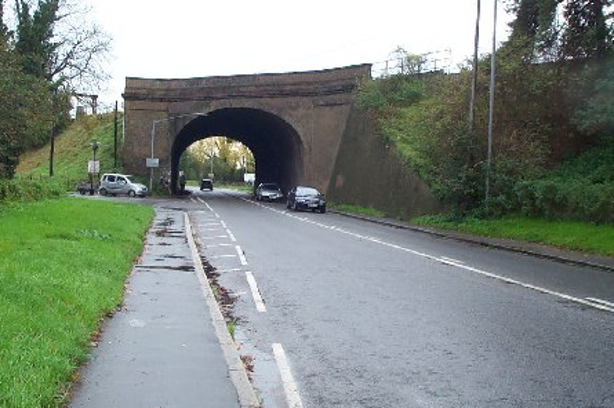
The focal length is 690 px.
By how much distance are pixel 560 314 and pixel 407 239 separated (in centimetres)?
1351

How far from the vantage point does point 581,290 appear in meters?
12.2

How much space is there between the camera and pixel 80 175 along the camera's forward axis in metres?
63.2

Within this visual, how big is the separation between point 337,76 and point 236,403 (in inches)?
1749

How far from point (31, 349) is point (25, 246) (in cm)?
703

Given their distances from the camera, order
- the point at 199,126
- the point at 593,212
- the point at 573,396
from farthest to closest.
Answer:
the point at 199,126 → the point at 593,212 → the point at 573,396

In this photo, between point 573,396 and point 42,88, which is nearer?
point 573,396

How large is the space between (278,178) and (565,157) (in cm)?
3814

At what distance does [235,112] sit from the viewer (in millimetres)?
55089

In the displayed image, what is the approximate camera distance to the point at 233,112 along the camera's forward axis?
181 feet

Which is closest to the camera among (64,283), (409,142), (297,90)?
(64,283)

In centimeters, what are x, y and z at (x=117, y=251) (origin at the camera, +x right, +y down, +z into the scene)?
(-378, 95, 1362)

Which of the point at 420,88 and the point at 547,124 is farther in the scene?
the point at 420,88

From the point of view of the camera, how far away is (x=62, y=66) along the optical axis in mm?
52343

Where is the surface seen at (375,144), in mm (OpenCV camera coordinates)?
(4063, -3549, 41031)

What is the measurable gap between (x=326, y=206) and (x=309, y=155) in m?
6.19

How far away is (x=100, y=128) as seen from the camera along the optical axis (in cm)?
7269

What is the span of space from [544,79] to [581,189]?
850 centimetres

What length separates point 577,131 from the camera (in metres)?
30.7

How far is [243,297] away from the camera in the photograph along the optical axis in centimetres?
1075

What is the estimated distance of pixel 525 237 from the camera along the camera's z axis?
2297 centimetres

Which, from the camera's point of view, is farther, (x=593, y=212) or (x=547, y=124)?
(x=547, y=124)

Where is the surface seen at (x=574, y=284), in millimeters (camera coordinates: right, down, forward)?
(4964, 1500, 12989)
